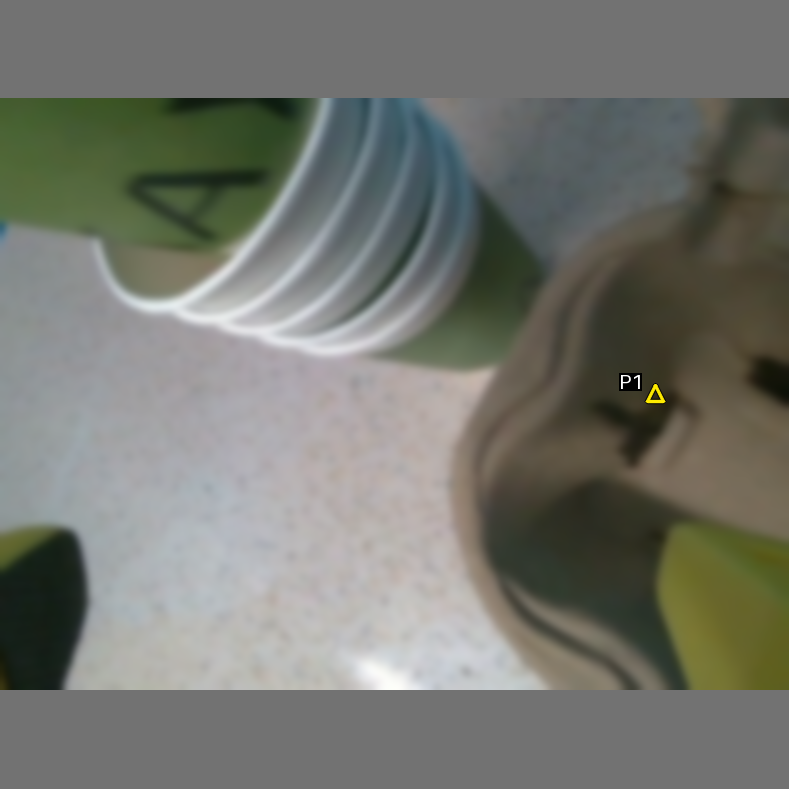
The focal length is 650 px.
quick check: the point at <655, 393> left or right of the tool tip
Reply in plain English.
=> I'm going with right.
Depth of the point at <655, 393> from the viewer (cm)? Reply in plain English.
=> Approximately 16.3 centimeters.
